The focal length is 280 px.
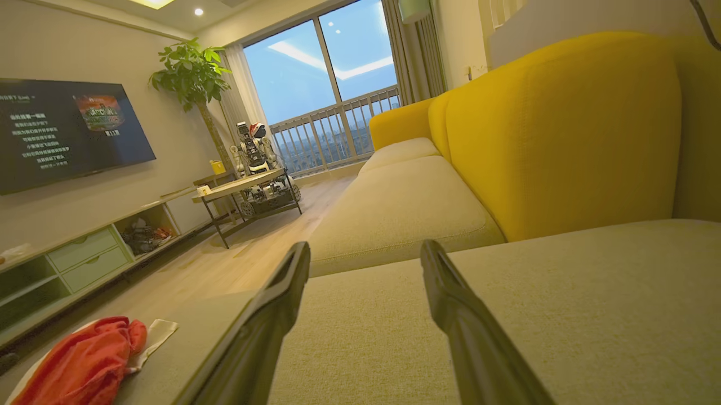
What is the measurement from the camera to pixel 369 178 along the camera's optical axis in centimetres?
145.1

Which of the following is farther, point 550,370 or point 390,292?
point 390,292

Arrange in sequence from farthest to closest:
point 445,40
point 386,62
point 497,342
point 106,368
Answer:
point 386,62, point 445,40, point 106,368, point 497,342

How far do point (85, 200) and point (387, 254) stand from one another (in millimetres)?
2675

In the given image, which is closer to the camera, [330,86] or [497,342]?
[497,342]

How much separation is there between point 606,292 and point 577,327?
0.250 ft

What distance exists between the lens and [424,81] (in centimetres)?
344.6

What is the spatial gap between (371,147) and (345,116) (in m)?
0.58

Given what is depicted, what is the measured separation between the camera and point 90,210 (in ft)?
7.04

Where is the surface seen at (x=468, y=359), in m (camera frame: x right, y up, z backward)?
(0.026, -0.032, -0.066)

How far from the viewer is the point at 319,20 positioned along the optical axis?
11.842ft

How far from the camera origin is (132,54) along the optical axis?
2.72 m

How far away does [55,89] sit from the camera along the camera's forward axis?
6.497 ft

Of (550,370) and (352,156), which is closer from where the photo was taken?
(550,370)

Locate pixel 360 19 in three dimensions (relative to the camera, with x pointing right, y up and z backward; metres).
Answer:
(-0.003, 2.664, -3.537)

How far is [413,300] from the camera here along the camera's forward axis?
393 millimetres

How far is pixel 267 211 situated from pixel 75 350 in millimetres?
2715

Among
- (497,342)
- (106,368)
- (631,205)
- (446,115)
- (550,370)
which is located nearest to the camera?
(497,342)

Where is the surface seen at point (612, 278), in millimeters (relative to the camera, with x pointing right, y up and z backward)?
(307, -65, -330)

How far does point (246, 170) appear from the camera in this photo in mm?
3071

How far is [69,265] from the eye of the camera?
5.572 feet

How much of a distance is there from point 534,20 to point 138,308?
2.46 meters

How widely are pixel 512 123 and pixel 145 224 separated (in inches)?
118.55
